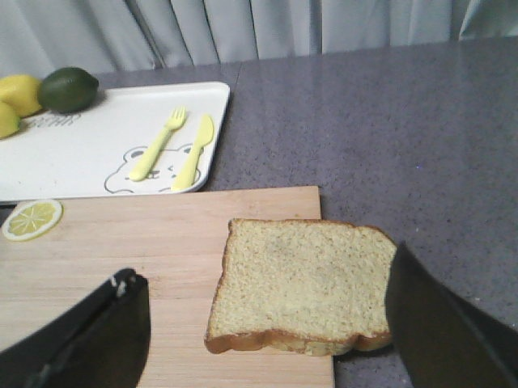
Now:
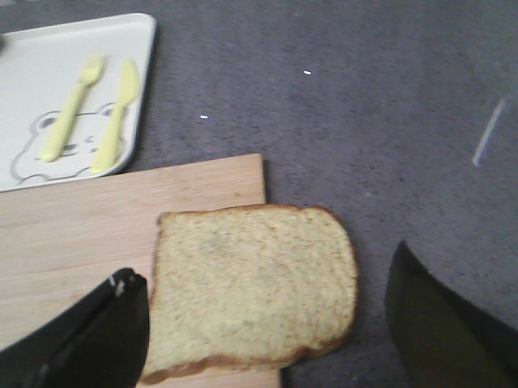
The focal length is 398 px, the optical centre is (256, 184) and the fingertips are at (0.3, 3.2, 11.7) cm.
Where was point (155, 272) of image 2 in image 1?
[225, 261]
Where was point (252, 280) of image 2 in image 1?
[310, 275]
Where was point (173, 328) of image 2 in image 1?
[239, 304]
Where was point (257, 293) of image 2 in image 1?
[315, 286]
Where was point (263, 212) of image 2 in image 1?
[321, 226]
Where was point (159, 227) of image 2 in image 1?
[230, 229]
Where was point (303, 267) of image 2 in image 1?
[357, 271]
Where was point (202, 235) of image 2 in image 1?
[267, 238]
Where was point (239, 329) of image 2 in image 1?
[298, 312]
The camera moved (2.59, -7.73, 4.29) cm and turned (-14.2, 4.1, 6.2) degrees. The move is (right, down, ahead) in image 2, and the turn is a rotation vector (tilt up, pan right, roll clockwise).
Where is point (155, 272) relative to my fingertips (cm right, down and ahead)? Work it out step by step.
Match in image 1: (225, 261)
Lens distortion: small
Corrected for the turn = (225, 261) rotated by (14.2, -4.1, -6.2) degrees = (200, 166)
Shift in y = 166 - 272 = -106 px
Pixels from centre = 166 - 184 = -18 px
Depth = (focal length * move down - pixels from centre * move ahead) / shift = (398 * (-7.73) - (-18) * 4.29) / (-106) = (-3076.54 - (-77.22)) / (-106) = -2999.32 / (-106) = 28.3 cm
Right of the camera = (x - centre x) * depth / focal length = (155 - 256) * 28.3 / 398 = -7.2 cm
Down from the camera = (y - centre y) * depth / focal length = (272 - 184) * 28.3 / 398 = 6.3 cm
Offset = (right, down, depth) - fingertips = (-7.2, 6.3, 28.3) - (0.3, 3.2, 11.7) = (-7.5, 3.1, 16.6) cm
Would closing now pinch that exact spot? no
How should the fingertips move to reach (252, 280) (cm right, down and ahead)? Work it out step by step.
Match in image 1: (310, 275)
Lens distortion: small
Corrected for the turn = (310, 275) rotated by (14.2, -4.1, -6.2) degrees = (284, 170)
Shift in y = 170 - 280 = -110 px
Pixels from centre = 170 - 184 = -14 px
Depth = (focal length * move down - pixels from centre * move ahead) / shift = (398 * (-7.73) - (-14) * 4.29) / (-110) = (-3076.54 - (-60.06)) / (-110) = -3016.48 / (-110) = 27.4 cm
Right of the camera = (x - centre x) * depth / focal length = (252 - 256) * 27.4 / 398 = -0.3 cm
Down from the camera = (y - centre y) * depth / focal length = (280 - 184) * 27.4 / 398 = 6.6 cm
Offset = (right, down, depth) - fingertips = (-0.3, 6.6, 27.4) - (0.3, 3.2, 11.7) = (-0.6, 3.4, 15.7) cm
Would closing now pinch that exact spot? no
